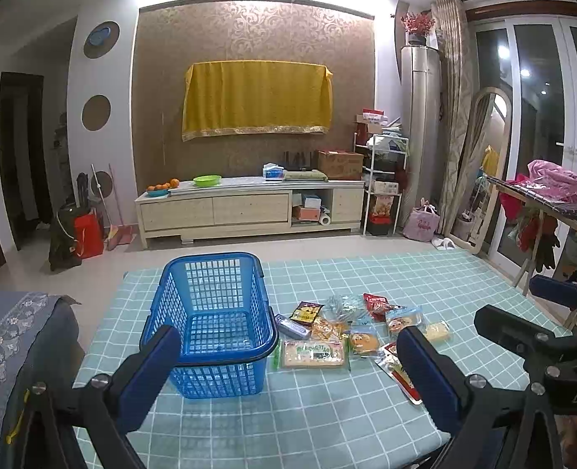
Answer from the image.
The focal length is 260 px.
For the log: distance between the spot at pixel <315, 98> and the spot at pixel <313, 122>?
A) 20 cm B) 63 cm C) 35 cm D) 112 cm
A
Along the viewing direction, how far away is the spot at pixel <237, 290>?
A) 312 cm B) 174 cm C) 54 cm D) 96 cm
C
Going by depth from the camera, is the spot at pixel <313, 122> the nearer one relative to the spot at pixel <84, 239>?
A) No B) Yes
A
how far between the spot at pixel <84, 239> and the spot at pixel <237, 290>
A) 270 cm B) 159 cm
B
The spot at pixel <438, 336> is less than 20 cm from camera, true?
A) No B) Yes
A
